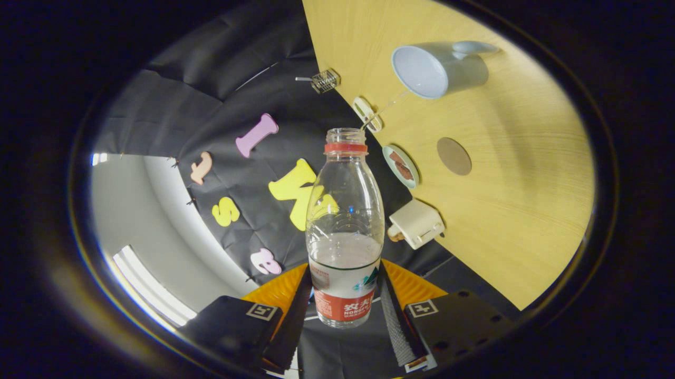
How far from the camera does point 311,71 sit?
2.430ft

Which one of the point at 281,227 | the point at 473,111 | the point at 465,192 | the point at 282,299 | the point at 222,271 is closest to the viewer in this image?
the point at 282,299

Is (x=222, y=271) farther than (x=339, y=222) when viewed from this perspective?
Yes

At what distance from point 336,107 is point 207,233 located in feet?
5.262

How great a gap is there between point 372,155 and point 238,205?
934 mm

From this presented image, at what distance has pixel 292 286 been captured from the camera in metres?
0.095

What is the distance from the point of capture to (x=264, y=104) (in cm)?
81.6

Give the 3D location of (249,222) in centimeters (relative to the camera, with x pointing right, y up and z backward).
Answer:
(-63.2, -20.4, -104.5)

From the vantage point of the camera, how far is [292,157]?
873 millimetres

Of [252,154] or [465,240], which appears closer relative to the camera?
[465,240]

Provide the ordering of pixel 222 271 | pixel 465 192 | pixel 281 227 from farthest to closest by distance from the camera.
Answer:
pixel 222 271 > pixel 281 227 > pixel 465 192

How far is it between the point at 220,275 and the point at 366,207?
2145 mm

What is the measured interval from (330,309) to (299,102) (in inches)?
39.51

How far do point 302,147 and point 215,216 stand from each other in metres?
0.947

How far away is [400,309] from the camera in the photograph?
0.065m

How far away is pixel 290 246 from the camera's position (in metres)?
1.038

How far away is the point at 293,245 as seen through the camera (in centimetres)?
103.1

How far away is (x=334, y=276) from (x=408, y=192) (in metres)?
0.814

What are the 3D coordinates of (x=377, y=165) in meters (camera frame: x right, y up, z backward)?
(0.174, 0.173, -0.820)

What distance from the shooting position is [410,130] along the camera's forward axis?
0.421 metres

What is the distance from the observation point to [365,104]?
1.682 feet

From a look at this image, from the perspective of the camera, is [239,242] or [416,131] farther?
[239,242]

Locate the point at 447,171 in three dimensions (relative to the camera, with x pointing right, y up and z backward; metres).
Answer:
(0.273, 0.073, -0.383)
